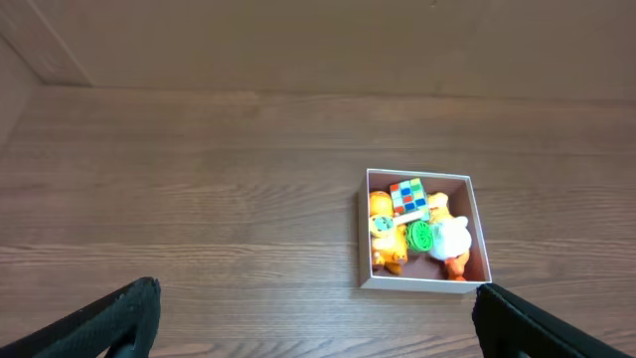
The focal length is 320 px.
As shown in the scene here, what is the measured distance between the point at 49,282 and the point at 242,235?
0.324 meters

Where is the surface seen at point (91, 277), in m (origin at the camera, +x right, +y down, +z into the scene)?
(-0.387, 0.166, 0.542)

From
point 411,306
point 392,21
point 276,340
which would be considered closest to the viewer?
point 276,340

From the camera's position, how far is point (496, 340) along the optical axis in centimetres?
8.5

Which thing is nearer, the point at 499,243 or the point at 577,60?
the point at 499,243

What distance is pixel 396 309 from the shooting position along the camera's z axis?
0.556m

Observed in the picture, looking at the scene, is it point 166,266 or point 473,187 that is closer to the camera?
point 166,266

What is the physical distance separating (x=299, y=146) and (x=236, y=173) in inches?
5.78

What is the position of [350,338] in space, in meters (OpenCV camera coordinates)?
(0.050, 0.261, 0.529)

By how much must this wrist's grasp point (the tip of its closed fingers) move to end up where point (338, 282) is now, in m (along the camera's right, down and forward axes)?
(0.034, 0.148, 0.476)

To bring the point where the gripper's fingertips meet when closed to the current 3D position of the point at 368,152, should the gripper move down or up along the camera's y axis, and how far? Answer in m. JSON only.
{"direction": "up", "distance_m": 0.093}

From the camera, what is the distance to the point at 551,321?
0.069 m

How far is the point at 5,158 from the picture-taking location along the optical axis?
637 mm

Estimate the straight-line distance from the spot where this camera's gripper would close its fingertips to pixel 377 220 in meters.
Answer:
0.477

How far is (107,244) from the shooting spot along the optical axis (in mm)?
572

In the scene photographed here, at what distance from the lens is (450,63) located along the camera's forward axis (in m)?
0.710

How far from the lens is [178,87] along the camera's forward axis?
754mm

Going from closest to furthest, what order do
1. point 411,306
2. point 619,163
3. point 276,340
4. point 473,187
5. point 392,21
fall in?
1. point 276,340
2. point 411,306
3. point 392,21
4. point 473,187
5. point 619,163

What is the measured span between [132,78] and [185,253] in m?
0.432

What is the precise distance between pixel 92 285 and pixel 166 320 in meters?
0.143

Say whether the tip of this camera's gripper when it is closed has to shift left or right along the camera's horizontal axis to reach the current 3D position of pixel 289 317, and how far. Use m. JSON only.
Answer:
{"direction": "left", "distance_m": 0.049}

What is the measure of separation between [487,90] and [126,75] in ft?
2.795

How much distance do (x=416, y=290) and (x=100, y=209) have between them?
602 mm

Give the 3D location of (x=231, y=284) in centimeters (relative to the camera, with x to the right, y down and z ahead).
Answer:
(-15.3, 18.1, 55.5)

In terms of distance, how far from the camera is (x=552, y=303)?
57.9cm

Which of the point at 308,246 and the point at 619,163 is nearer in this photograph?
the point at 308,246

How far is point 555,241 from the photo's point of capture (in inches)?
25.16
